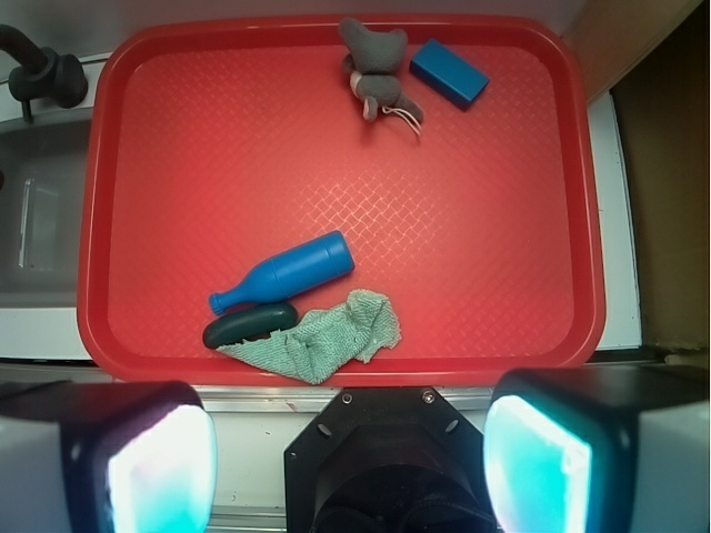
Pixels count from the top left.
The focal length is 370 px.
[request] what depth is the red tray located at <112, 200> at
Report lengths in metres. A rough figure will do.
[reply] 0.31 metres
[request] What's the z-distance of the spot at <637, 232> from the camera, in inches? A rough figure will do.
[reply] 12 inches
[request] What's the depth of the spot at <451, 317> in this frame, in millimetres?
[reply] 290 millimetres
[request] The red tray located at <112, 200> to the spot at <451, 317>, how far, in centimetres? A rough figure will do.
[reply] 30 centimetres
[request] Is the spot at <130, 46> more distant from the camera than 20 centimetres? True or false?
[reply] true
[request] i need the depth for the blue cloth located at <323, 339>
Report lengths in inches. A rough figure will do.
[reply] 11 inches
